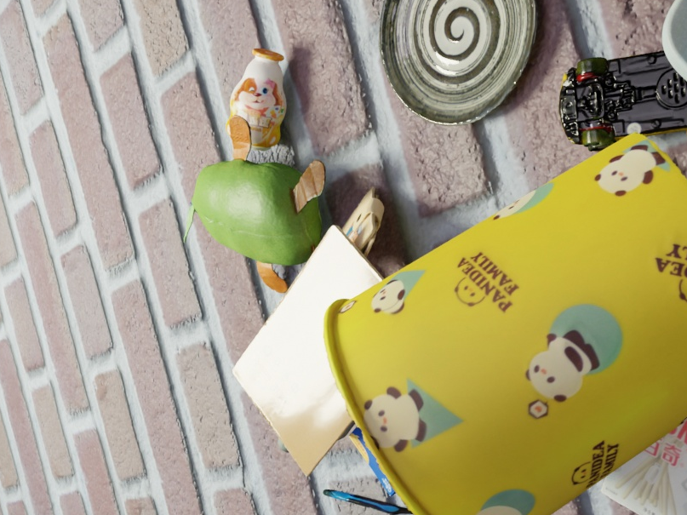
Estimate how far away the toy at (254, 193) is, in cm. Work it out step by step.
Opposite edges: (200, 172), (321, 239)
Actual size ≈ 15.7 cm
Apparent size = √((321 − 200)² + (239 − 172)²) = 138 px
Focal length ≈ 780 px
Depth = focal length × actual size ÷ apparent size = 780 × 15.7 ÷ 138 = 88.7 cm
